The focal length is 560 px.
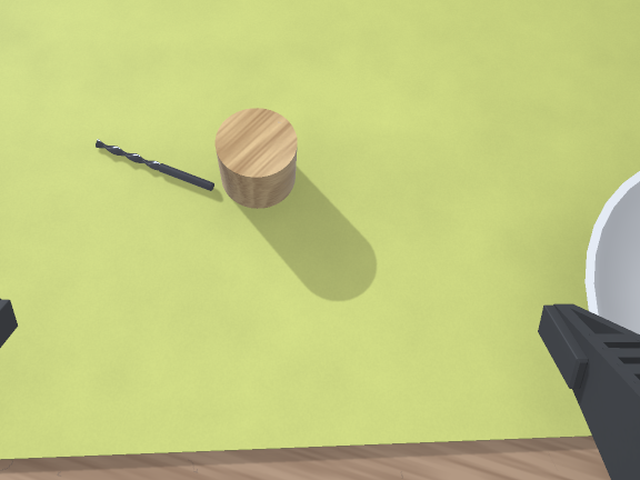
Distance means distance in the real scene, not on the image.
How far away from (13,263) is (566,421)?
8.11 inches

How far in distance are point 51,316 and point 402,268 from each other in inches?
5.11

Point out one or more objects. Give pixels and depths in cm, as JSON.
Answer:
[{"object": "cylinder", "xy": [257, 157], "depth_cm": 20.3}]

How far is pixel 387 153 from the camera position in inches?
9.31

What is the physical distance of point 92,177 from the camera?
22.3 centimetres

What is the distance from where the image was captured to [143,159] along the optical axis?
0.224 m

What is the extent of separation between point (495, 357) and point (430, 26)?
156mm

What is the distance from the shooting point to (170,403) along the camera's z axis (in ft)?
0.623

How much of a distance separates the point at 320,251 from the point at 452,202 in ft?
0.191

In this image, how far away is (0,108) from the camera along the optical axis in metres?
0.233

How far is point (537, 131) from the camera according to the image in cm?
24.6

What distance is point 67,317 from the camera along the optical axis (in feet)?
0.654

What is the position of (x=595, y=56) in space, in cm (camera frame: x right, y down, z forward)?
(12.8, -8.6, 26.6)

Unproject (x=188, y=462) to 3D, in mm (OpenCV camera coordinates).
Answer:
(-44, 74, 185)

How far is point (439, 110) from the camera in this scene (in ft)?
0.812
